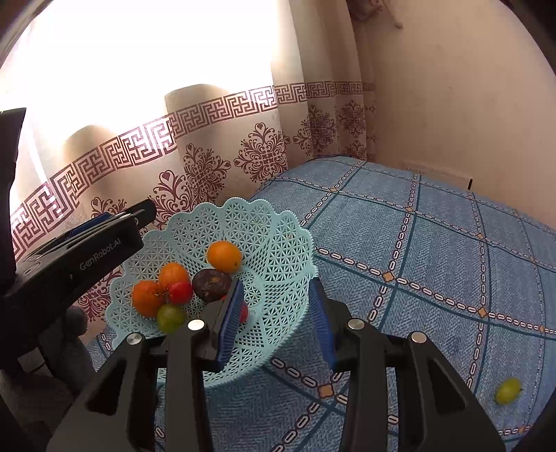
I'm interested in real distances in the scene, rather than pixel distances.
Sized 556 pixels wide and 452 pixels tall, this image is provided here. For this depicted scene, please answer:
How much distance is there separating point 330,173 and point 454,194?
25.2 cm

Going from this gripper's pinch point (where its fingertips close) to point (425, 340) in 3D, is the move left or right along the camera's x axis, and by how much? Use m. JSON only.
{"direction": "right", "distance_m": 0.057}

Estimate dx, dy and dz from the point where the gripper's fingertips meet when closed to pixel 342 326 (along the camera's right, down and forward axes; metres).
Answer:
(0.025, 0.002, -0.053)

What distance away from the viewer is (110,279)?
208mm

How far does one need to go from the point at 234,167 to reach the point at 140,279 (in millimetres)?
310

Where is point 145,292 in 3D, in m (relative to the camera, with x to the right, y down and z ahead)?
(-0.129, 0.062, 0.177)

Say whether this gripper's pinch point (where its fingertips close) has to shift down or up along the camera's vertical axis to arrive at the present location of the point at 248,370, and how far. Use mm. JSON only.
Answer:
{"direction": "down", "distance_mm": 46}

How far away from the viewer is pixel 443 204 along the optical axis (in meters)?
0.272

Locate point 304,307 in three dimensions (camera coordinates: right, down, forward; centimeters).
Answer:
(1.9, 5.3, 13.9)

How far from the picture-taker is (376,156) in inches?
42.18

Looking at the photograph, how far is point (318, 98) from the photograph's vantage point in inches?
20.37

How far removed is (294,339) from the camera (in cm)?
17.1

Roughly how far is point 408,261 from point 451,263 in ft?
0.210

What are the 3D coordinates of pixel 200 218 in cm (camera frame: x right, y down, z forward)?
(-9.7, -1.4, 26.5)

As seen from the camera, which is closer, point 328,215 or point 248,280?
point 248,280

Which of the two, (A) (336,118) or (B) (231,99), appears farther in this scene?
(A) (336,118)

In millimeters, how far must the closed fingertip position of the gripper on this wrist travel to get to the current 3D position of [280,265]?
89

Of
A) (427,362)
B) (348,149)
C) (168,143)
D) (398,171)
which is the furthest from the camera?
(348,149)

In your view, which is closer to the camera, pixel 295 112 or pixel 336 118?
pixel 295 112

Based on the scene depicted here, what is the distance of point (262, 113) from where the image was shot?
365 mm

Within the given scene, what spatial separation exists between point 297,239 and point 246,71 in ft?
1.101

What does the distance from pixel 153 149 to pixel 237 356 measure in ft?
0.814

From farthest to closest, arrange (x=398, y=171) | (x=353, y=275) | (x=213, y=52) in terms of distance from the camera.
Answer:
(x=398, y=171), (x=213, y=52), (x=353, y=275)

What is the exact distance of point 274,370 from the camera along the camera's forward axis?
15.1 cm

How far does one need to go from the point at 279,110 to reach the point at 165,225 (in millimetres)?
368

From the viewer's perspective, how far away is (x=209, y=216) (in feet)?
0.872

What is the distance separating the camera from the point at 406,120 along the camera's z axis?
33.14 inches
